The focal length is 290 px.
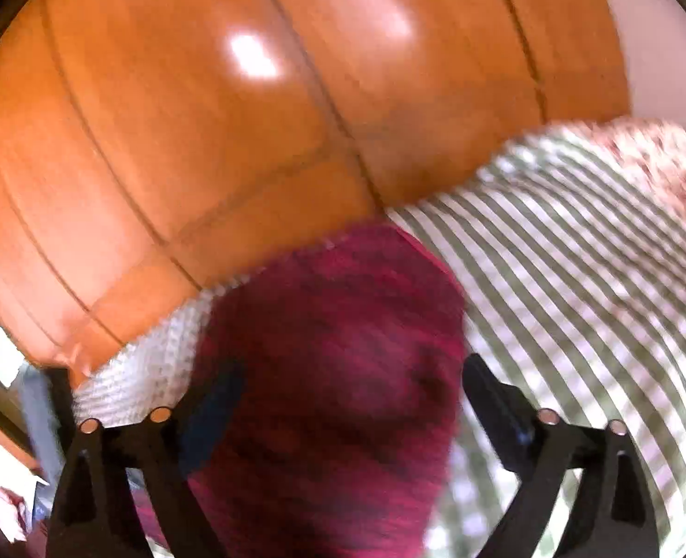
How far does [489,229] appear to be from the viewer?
1.063 feet

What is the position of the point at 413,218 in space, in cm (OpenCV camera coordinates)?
(10.0, -8.6, 39.2)

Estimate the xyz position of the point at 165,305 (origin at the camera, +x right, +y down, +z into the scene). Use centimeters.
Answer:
(-43.5, 6.4, 60.0)

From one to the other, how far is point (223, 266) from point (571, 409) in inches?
23.59

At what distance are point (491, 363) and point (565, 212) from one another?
0.235 m

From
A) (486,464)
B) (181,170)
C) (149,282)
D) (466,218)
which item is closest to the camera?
(486,464)

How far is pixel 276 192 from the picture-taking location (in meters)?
0.486

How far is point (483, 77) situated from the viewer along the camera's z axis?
0.375m

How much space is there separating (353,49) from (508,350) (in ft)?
1.542

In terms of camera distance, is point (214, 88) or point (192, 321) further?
point (192, 321)

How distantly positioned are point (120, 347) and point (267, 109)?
79.8 cm

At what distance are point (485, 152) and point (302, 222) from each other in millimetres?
378

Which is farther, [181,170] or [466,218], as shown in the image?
[181,170]

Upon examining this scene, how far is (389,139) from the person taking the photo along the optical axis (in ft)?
1.464

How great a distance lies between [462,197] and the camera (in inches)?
15.22

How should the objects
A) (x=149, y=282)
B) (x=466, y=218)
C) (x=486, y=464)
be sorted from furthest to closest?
(x=149, y=282)
(x=466, y=218)
(x=486, y=464)

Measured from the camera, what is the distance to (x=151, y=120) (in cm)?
37.2

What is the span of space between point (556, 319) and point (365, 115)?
40.8cm

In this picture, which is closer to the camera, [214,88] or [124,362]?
[214,88]

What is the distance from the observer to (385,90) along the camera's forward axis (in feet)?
1.298

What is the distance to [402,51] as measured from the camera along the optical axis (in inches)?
13.95

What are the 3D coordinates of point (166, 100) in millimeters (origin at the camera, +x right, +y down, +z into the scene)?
(-312, -313, 357)

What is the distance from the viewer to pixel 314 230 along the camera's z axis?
1.750ft
